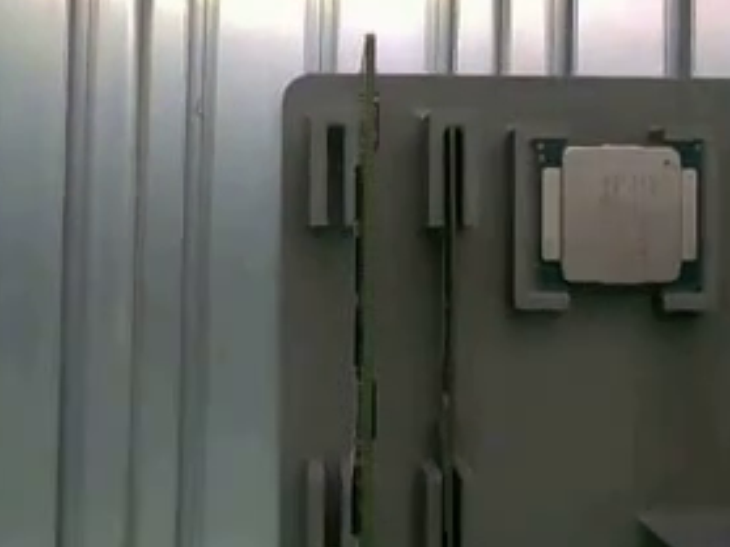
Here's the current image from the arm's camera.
dist the grey holder located at column 579, row 433 to the silver processor located at column 613, row 213, in cm? -> 7.2 centimetres.
Quick one: depth of the silver processor located at column 613, row 213, in cm? -> 32.5 centimetres.
How long would a straight line from the spot at column 553, row 48 to the spot at column 430, row 456 be, in cm? -> 14.1 centimetres.
